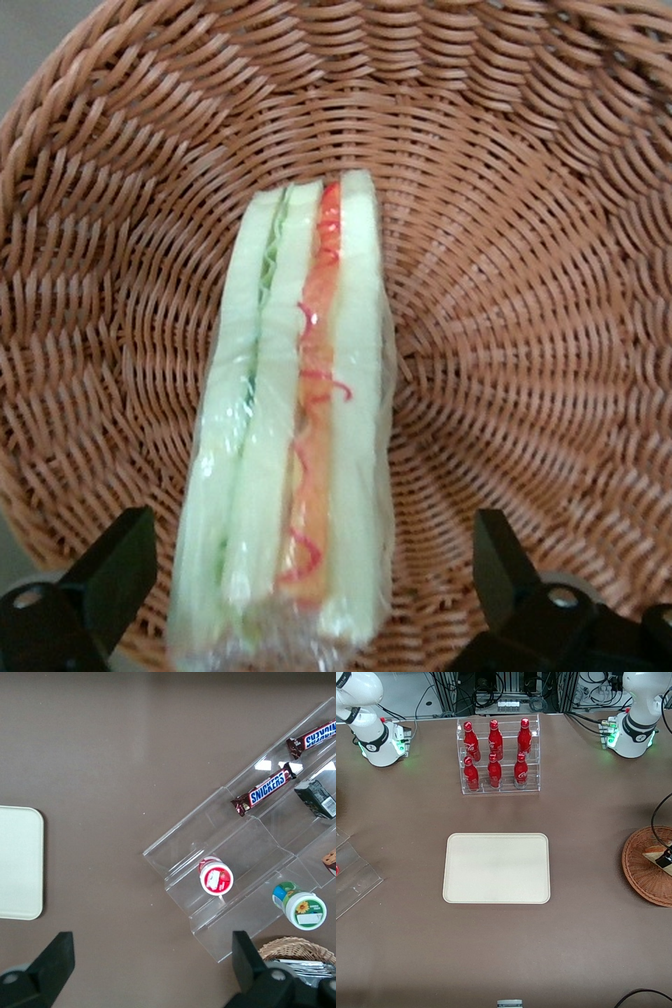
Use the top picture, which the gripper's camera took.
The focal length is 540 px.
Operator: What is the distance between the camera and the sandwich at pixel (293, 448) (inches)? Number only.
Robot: 6
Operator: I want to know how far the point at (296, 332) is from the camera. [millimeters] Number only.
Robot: 159
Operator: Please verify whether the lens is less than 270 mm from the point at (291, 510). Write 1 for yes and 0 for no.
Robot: 1
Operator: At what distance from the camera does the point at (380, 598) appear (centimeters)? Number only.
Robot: 13
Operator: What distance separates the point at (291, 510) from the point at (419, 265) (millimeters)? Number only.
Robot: 116
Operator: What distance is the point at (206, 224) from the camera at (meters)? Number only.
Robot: 0.22
